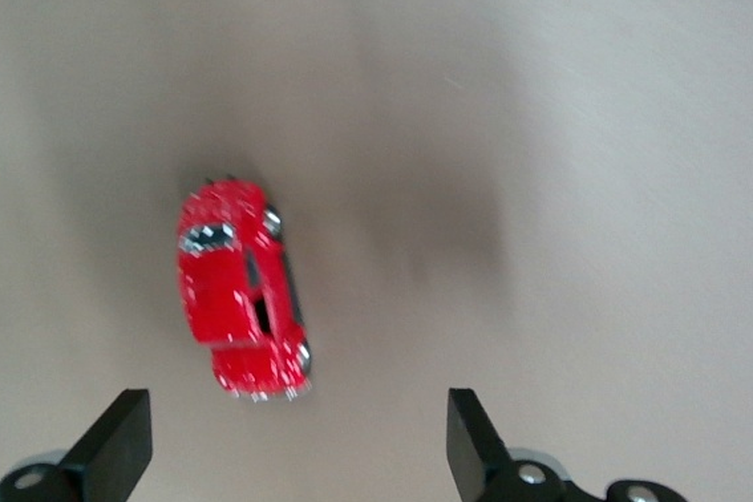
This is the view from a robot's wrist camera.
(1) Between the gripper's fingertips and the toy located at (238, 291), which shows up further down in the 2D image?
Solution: the gripper's fingertips
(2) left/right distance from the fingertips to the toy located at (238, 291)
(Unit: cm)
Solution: left 2.8 cm
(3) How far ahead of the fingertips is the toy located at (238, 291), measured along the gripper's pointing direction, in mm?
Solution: 46 mm
